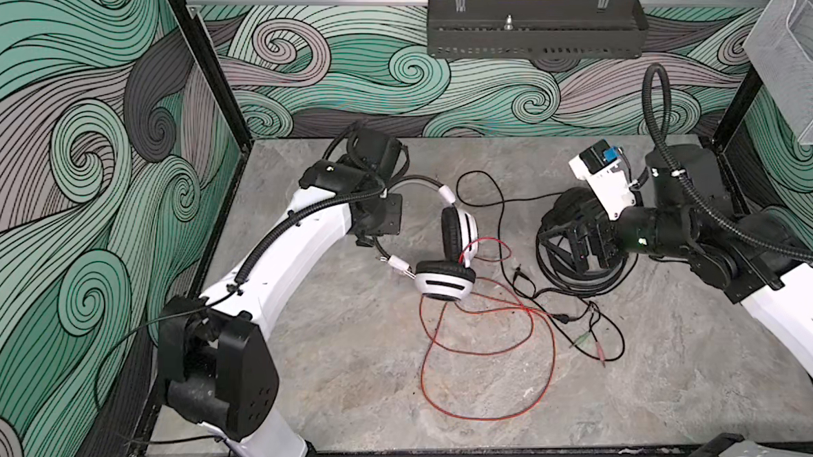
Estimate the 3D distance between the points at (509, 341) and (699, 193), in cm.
52.2
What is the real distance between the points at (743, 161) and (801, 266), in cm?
83.8
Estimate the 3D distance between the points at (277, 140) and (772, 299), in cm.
112.0
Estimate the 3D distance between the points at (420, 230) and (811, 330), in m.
0.75
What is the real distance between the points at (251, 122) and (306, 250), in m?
0.83
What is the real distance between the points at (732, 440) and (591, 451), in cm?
23.6
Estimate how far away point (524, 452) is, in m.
0.82
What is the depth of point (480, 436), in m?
0.81
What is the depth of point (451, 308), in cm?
95.8
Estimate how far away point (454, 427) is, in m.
0.82
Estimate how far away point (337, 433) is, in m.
0.81
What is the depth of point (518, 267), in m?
1.01
